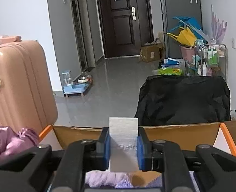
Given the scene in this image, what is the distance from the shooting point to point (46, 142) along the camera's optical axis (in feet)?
1.200

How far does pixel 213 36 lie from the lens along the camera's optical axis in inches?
79.31

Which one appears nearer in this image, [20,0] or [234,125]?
[234,125]

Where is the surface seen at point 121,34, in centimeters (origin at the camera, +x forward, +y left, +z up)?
(450.4, -6.8, 138.6)

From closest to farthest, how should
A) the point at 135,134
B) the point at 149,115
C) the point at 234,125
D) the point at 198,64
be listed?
the point at 135,134
the point at 234,125
the point at 149,115
the point at 198,64

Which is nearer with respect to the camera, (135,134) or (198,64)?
(135,134)

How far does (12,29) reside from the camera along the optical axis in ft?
8.350

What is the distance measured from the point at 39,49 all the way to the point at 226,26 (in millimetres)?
1711

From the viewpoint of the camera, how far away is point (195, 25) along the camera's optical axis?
2.140 meters

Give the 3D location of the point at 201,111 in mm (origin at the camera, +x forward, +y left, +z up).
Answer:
(1037, -444, -85)

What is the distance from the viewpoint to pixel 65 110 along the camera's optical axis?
251.2 centimetres

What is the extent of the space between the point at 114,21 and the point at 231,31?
3.308m

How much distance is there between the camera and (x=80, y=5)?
11.882 feet

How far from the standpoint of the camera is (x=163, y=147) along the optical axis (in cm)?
9.7

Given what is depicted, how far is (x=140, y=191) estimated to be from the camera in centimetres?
5.9

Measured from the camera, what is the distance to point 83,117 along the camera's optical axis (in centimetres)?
229.0

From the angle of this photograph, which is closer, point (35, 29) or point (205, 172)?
point (205, 172)

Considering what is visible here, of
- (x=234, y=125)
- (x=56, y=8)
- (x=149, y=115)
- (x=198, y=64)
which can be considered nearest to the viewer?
(x=234, y=125)

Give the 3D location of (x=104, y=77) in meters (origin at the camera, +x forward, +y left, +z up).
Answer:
(3.538, 0.231, 0.327)

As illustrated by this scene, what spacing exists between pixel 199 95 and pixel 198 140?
75.7 cm

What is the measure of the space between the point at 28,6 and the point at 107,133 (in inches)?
111.40

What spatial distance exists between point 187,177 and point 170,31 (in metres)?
2.541

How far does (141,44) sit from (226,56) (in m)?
3.003
